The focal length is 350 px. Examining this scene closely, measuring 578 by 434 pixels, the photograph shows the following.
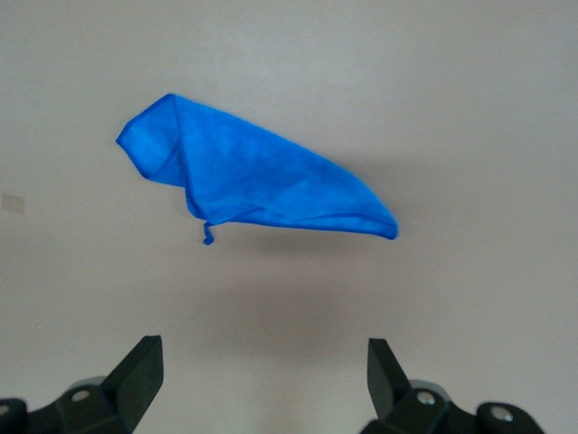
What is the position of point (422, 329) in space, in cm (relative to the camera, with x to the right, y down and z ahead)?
(19.5, 16.5, 51.8)

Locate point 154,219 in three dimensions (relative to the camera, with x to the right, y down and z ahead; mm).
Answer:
(-185, 1, 473)

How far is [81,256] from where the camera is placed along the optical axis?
1.598 feet

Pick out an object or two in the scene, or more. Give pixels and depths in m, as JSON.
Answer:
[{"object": "towel", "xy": [249, 181], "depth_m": 0.449}]

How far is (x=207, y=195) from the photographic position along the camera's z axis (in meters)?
0.454

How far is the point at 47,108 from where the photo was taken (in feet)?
1.419

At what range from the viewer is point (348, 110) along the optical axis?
1.425 feet

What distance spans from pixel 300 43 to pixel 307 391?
500 millimetres

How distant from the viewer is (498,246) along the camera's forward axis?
48.2 centimetres

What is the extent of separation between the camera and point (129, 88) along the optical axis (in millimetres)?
427

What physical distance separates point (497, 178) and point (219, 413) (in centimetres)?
54.3

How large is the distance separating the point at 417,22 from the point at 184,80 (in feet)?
0.938

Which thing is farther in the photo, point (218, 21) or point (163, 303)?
point (163, 303)

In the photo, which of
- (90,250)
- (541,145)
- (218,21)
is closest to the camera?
(218,21)

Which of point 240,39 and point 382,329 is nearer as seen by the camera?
point 240,39

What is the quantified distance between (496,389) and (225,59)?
625 mm

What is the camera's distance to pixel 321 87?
427 millimetres

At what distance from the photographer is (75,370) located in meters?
0.538
